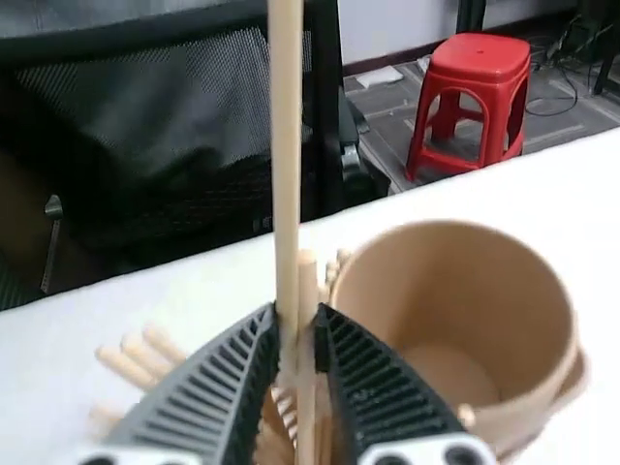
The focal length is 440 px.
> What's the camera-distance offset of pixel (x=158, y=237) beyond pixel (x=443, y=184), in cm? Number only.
24.7
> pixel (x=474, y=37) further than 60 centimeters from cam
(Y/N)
Y
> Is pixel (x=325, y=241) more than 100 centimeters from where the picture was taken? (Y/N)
N
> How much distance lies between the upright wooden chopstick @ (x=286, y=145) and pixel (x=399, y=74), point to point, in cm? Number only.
213.5
